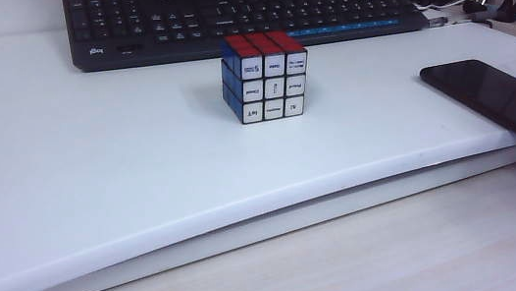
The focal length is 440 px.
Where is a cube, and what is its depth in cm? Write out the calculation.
Location: (263, 65)
Endpoints: (262, 33), (267, 120)
Size in the image = √((267 − 262)² + (120 − 33)²) = 87 px
True size ≈ 7.5 cm
Distance = focal length × true size ÷ size in the image = 440 × 7.5 ÷ 87 = 37.9 cm
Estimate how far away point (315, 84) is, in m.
0.443
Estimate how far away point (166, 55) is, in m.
0.480
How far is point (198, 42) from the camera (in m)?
0.495
